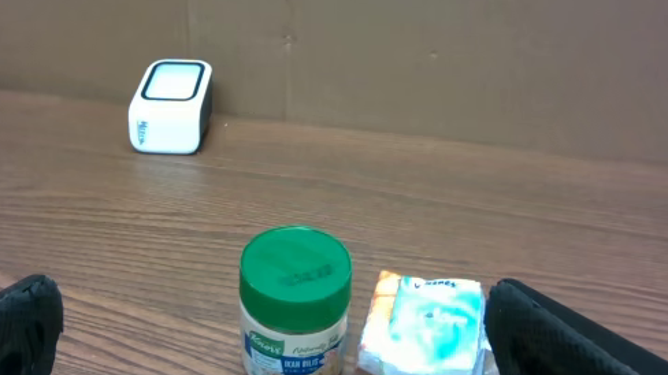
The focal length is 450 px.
Can I get the width of the green lid at (x=297, y=268)? Answer in cm.
Close to 6.2 cm.
ok so the green lid at (x=297, y=268) and the white barcode scanner at (x=169, y=108), which one is further away from the camera in this shot
The white barcode scanner lies farther out.
